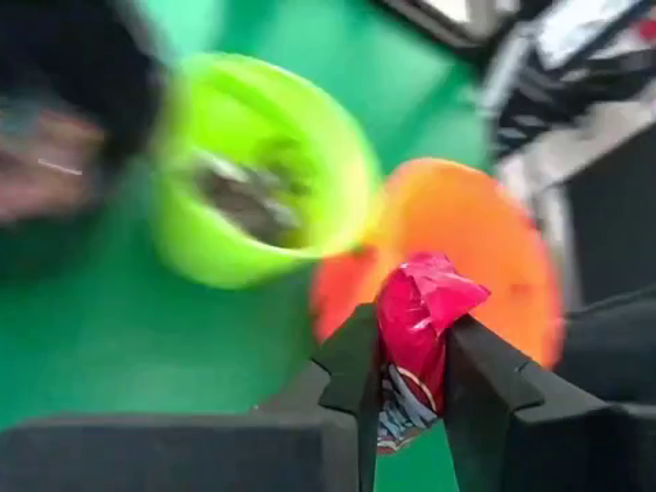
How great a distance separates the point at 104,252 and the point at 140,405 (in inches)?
4.35

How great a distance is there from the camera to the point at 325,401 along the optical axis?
0.061 m

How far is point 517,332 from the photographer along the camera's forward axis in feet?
1.176

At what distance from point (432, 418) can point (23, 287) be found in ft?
0.979

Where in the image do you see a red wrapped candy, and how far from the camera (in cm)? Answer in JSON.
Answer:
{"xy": [414, 343], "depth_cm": 8.6}

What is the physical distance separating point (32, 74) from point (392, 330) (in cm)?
33.1

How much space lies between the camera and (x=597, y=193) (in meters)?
2.006

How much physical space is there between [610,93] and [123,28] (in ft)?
2.781

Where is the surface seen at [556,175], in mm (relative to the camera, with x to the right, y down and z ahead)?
(1326, -408, 2450)

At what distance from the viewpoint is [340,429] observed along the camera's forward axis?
40 mm

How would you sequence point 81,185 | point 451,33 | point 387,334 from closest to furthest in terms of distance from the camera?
point 387,334 < point 81,185 < point 451,33

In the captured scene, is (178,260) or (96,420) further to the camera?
(178,260)

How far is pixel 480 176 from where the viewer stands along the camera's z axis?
0.362m

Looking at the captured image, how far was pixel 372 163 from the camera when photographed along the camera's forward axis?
1.675 ft

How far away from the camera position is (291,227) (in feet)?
1.266

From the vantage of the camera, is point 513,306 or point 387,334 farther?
point 513,306

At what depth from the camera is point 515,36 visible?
682mm

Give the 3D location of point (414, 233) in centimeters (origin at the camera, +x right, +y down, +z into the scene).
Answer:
(8.2, -1.2, 40.9)
